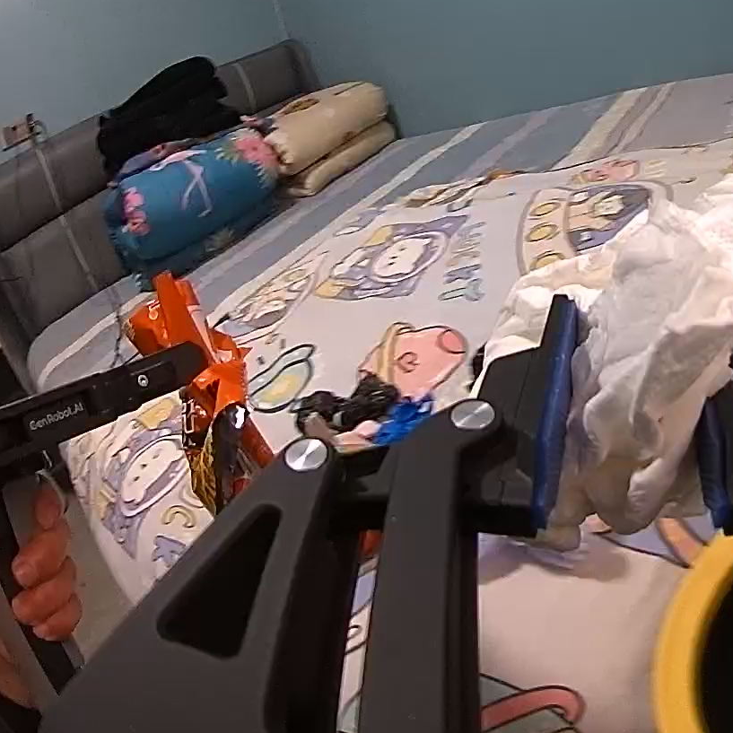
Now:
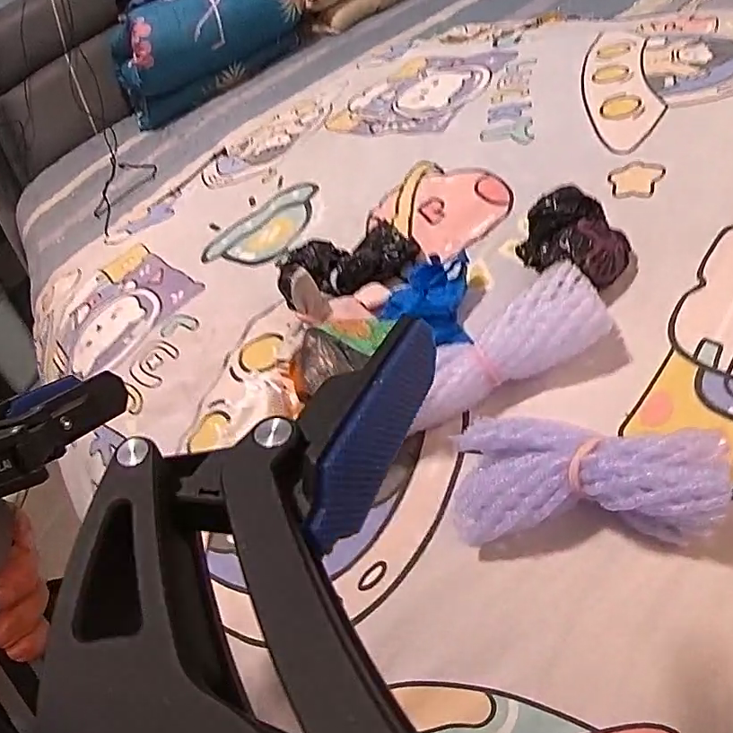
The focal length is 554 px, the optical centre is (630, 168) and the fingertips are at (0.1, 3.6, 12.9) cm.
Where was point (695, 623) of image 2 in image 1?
[584, 620]
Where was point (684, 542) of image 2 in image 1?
[573, 567]
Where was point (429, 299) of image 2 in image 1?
[407, 427]
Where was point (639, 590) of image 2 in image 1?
[546, 599]
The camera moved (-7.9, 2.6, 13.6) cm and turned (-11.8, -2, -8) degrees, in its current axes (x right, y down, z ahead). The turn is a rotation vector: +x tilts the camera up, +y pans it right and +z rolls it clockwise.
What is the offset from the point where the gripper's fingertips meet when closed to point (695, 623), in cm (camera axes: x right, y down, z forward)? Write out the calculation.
In image 1: (584, 620)
Lens distortion: too large to triangulate
Depth ~ 16.5 cm
Right of the camera ~ 2.6 cm
Down from the camera ~ 18.3 cm
From the fingertips = (right, down, depth) - fingertips = (2.6, 18.3, 16.5) - (0.1, 3.6, 12.9) = (2.5, 14.7, 3.6) cm
Between the fingers? no
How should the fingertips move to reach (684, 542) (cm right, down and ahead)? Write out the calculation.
In image 1: (573, 567)
Lens distortion: too large to triangulate
Depth ~ 18.9 cm
Right of the camera ~ 2.2 cm
Down from the camera ~ 15.4 cm
From the fingertips = (right, down, depth) - fingertips = (2.2, 15.4, 18.9) - (0.1, 3.6, 12.9) = (2.1, 11.8, 6.0) cm
Between the fingers? no
